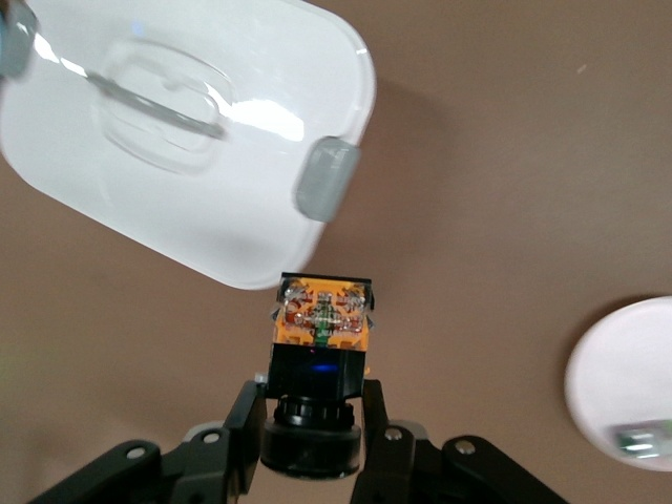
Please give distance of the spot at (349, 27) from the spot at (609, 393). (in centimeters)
approx 45.7 cm
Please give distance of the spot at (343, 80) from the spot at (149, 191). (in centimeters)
approx 19.7 cm
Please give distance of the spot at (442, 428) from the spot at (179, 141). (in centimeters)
approx 42.8 cm
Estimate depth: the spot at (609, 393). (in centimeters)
I'd say 44.2 cm.
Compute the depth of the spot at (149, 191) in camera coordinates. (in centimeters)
Around 36.5 cm.
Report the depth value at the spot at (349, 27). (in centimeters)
About 31.9 cm.
